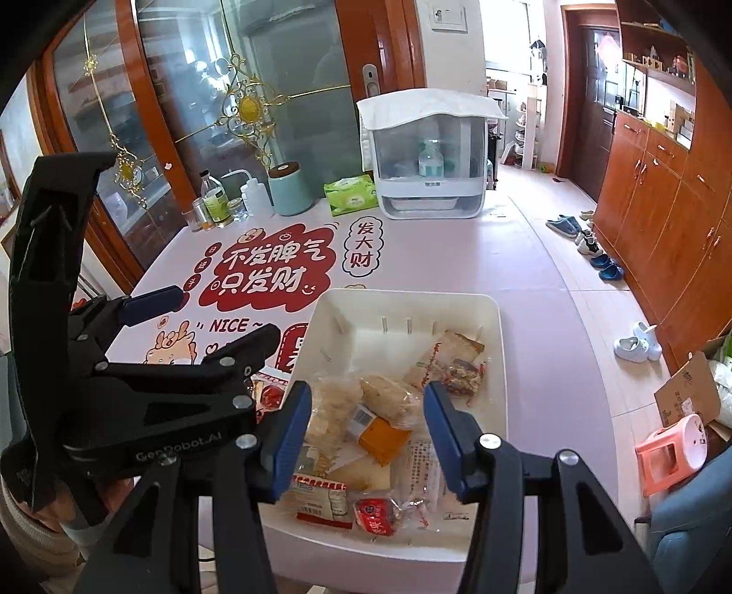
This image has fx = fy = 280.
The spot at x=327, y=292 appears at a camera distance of 38.6 cm.
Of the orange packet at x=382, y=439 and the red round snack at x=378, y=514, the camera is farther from the orange packet.
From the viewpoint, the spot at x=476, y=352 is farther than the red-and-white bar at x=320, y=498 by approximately 12.3 cm.
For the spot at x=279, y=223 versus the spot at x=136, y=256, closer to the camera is the spot at x=279, y=223.
